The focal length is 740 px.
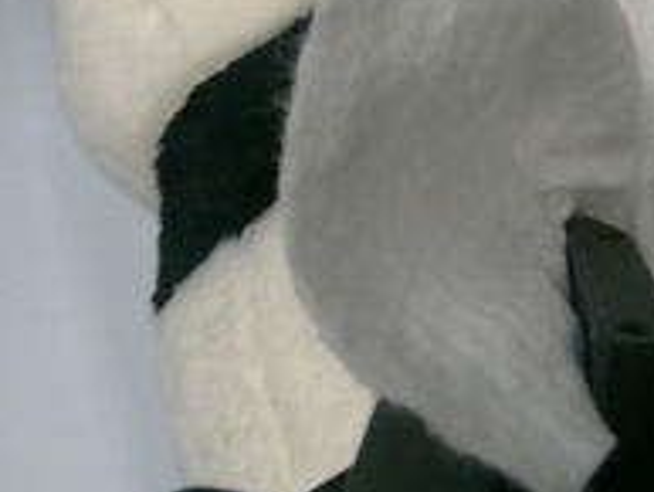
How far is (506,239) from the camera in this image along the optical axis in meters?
0.092

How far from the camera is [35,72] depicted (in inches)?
12.15

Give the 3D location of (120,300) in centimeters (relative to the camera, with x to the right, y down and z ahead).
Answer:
(-6.7, 1.8, 26.5)

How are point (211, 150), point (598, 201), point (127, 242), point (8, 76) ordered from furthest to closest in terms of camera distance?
1. point (8, 76)
2. point (127, 242)
3. point (211, 150)
4. point (598, 201)

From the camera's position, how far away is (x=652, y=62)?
0.110 meters

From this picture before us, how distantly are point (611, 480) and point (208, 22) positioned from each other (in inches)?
4.28

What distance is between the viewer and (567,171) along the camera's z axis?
10.6 centimetres

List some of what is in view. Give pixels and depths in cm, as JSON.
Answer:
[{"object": "tissue", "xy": [465, 134], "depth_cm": 9.3}, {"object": "panda", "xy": [160, 18], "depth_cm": 15.0}]

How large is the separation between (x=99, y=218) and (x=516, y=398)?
227 millimetres

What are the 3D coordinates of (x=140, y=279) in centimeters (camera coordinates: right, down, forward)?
(-6.1, 1.1, 26.6)

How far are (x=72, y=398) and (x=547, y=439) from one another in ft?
0.697

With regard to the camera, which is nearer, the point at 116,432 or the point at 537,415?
the point at 537,415

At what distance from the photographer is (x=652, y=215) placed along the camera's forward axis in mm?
115

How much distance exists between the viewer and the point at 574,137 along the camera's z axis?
0.344 feet

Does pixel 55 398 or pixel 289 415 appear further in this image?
pixel 55 398

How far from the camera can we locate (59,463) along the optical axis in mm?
250

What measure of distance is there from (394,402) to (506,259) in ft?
0.086

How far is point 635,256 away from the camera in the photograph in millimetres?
89
